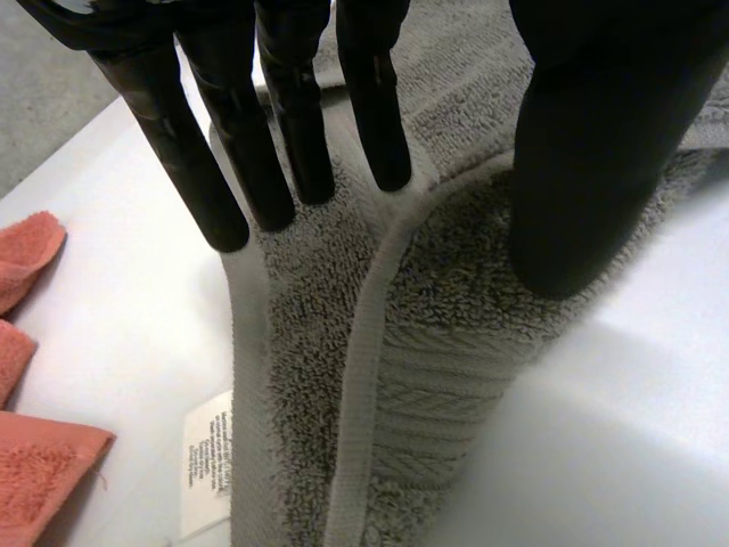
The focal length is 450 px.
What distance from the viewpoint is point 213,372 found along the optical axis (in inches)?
7.43

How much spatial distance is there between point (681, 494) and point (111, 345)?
0.24 metres

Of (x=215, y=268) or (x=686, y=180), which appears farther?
(x=215, y=268)

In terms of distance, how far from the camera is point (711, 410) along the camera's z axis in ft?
0.37

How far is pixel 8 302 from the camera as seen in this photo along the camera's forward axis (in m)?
0.29

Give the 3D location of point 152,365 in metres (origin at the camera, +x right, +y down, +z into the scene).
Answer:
(-0.100, 0.041, 0.208)

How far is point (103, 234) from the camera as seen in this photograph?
1.035 ft

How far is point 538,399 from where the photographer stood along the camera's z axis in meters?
0.13

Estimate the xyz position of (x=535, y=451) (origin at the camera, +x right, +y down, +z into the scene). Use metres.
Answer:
(0.046, 0.047, 0.120)

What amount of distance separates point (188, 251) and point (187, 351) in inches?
2.84

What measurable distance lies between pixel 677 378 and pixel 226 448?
14.6 cm

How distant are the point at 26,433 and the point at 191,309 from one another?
8.7 centimetres

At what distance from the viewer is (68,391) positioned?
0.727 feet

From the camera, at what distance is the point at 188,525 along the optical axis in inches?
5.94

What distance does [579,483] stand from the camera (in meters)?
0.11

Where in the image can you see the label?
(211, 462)

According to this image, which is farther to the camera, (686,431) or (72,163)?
(72,163)

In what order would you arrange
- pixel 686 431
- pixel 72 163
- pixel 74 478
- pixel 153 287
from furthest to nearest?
pixel 72 163 → pixel 153 287 → pixel 74 478 → pixel 686 431
